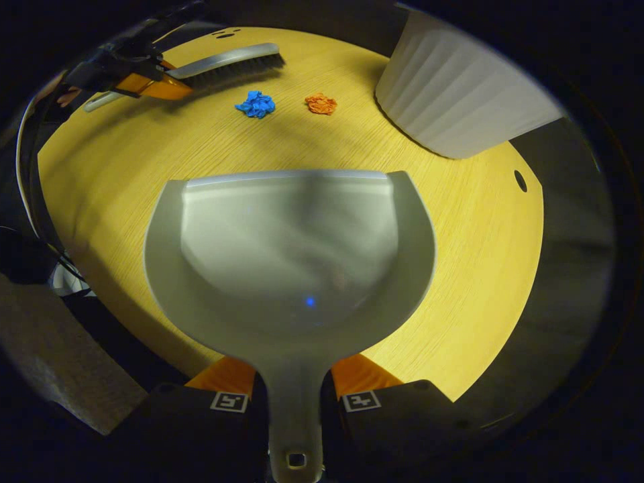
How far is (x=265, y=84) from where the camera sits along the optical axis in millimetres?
223

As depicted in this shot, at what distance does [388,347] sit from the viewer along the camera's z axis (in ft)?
0.66

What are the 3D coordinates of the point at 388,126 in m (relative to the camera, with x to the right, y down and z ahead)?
(0.095, -0.174, 0.243)

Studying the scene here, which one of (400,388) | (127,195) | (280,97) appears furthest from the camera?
(280,97)

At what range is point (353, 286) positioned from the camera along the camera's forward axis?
163 millimetres

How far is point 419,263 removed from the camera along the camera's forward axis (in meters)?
0.14

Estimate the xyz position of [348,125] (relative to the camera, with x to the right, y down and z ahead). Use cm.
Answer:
(3.8, -16.3, 23.2)

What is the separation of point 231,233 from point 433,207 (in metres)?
0.22

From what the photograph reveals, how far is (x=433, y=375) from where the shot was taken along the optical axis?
0.20m

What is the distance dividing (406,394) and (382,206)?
157 millimetres

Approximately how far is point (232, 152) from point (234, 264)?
5.59 inches

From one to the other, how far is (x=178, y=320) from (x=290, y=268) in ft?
0.30

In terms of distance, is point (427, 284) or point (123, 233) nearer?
point (427, 284)

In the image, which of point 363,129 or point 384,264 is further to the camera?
point 363,129

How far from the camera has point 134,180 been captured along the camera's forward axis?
0.577ft

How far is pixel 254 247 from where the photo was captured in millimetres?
163

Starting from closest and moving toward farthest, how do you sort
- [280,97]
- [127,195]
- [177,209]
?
1. [177,209]
2. [127,195]
3. [280,97]

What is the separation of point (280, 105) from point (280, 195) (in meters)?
0.17

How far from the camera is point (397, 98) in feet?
0.65

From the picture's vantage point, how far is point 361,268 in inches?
6.62

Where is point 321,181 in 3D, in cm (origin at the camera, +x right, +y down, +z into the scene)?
(0.1, -5.6, 17.3)

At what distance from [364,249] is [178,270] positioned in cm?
14.8

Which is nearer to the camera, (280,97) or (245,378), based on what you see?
(245,378)
